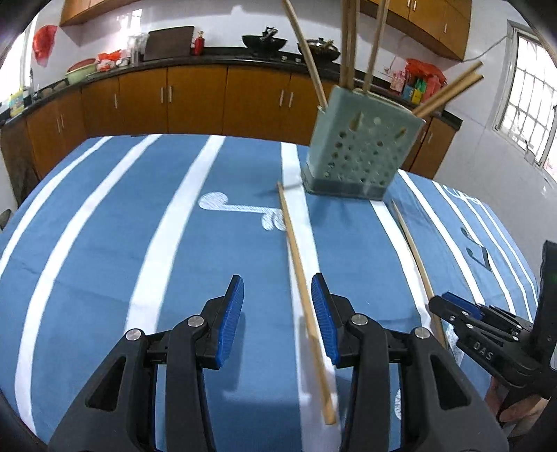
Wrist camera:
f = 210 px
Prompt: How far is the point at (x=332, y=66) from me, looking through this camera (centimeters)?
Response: 141.9 cm

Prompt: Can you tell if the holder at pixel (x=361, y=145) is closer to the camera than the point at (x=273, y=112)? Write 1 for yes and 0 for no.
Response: 1

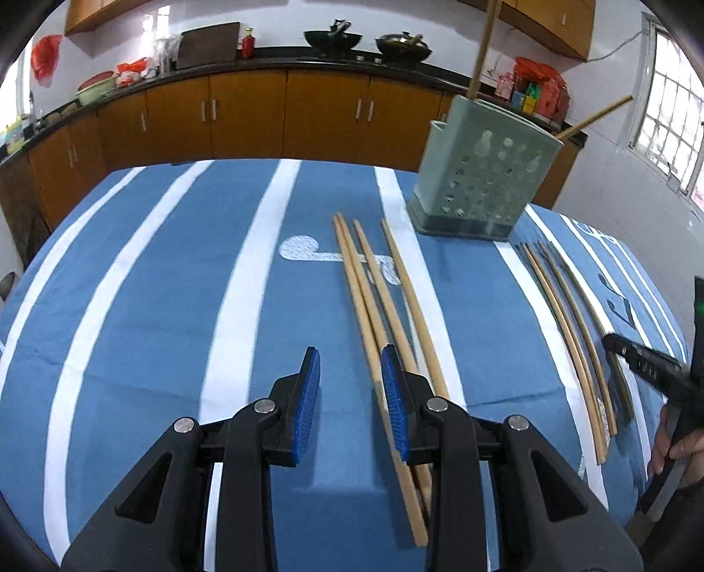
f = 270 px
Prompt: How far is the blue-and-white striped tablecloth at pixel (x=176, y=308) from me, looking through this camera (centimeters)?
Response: 16.4 cm

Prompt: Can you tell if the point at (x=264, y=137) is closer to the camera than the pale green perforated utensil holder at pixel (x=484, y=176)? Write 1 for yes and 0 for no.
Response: 0

